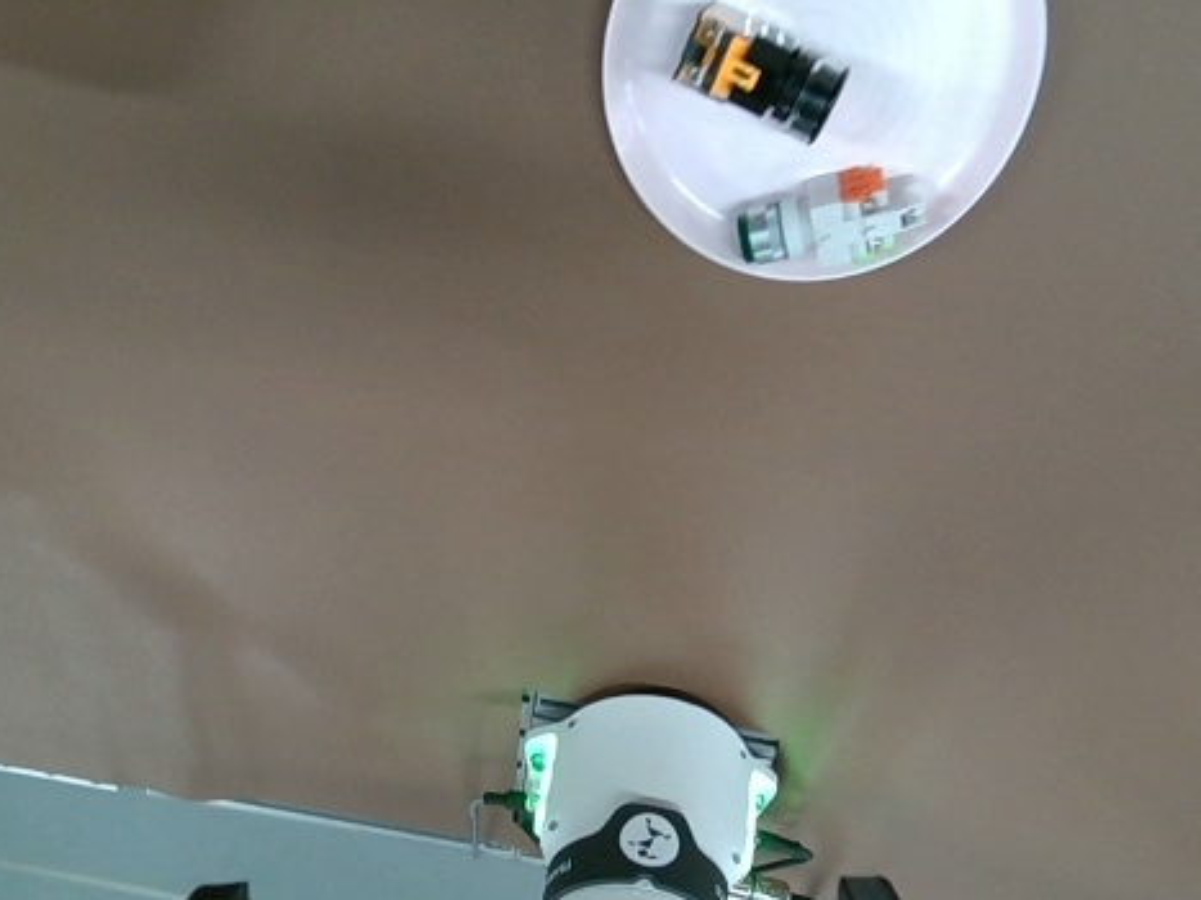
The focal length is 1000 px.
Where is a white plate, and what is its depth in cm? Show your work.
Location: (927, 3)
Edge pixels: (605, 97), (1035, 97)
Span in the image = 1035 - 605 = 430 px
Actual span ≈ 18.5 cm
Distance = focal length * actual span / span in the image = 1000 * 18.5 / 430 = 43.0 cm
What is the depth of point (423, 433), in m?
0.58
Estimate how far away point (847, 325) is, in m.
0.51
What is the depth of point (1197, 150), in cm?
43.6
